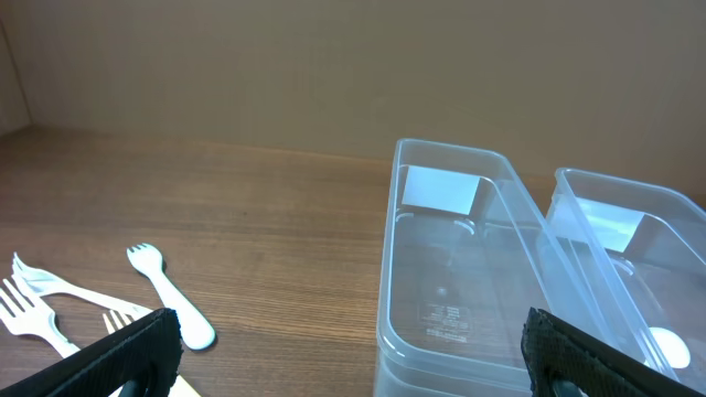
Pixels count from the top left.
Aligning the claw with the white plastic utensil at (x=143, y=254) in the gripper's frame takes 20.7 cm to the left and 13.1 cm down.
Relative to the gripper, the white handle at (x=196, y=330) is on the left.
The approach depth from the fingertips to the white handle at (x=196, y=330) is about 13.6 cm.
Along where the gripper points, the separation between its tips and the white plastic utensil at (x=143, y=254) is 22.0 cm.
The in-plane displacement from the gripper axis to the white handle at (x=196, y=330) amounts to 12.4 cm to the left and 14.5 cm down.
